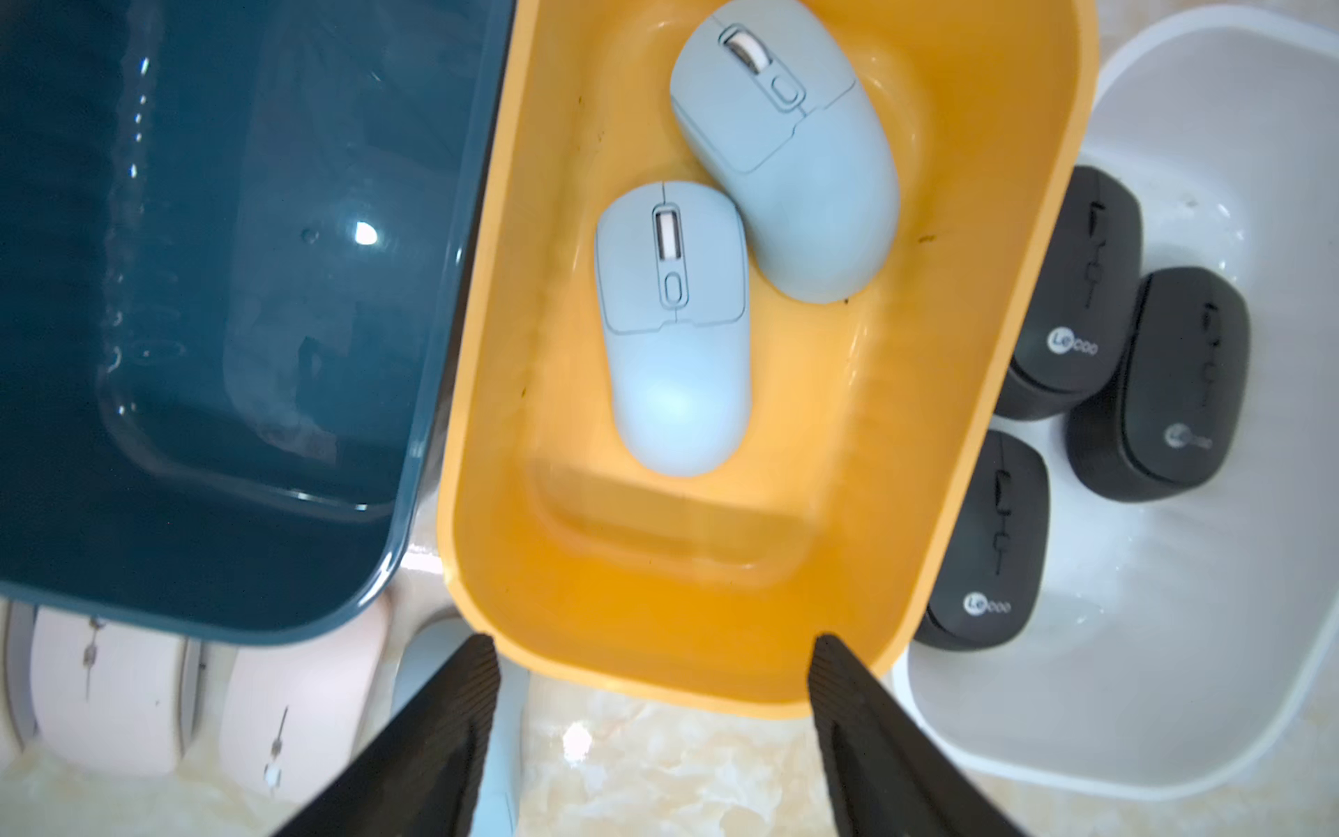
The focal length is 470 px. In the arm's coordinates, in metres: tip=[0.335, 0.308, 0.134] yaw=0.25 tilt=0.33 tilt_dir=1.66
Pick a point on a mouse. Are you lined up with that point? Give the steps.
Mouse: at (774, 111)
Spot straight below the gripper: (645, 488)
Offset right in the picture ~ 0.042 m
Offset up in the picture ~ 0.134 m
Picture right, in the arm's axes = (cos(yaw), sin(yaw)) = (cos(0.25), sin(0.25)) = (0.969, 0.247)
Picture up, in the arm's axes = (-sin(yaw), cos(yaw)) = (-0.247, 0.969)
Move = offset right * picture right + offset up * picture up = 0.042 * (0.969, 0.247) + 0.134 * (-0.247, 0.969) = (0.008, 0.140) m
New position = tip + move = (0.335, 0.308) + (0.008, 0.140) = (0.343, 0.448) m
Distance to move = sqrt(0.008**2 + 0.140**2) = 0.140 m
Lined up (within 0.02 m)? 0.140 >= 0.02, so no
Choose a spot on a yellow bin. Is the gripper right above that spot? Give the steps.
Yellow bin: at (653, 585)
Spot straight below the gripper: (645, 488)
Offset right in the picture ~ 0.003 m
Offset up in the picture ~ -0.038 m
Picture right, in the arm's axes = (cos(yaw), sin(yaw)) = (cos(0.25), sin(0.25)) = (0.969, 0.247)
Picture up, in the arm's axes = (-sin(yaw), cos(yaw)) = (-0.247, 0.969)
Move = offset right * picture right + offset up * picture up = 0.003 * (0.969, 0.247) + (-0.038) * (-0.247, 0.969) = (0.012, -0.036) m
New position = tip + move = (0.335, 0.308) + (0.012, -0.036) = (0.347, 0.272) m
Distance to move = sqrt(0.012**2 + (-0.036)**2) = 0.038 m
Lined up (within 0.02 m)? 0.038 >= 0.02, so no
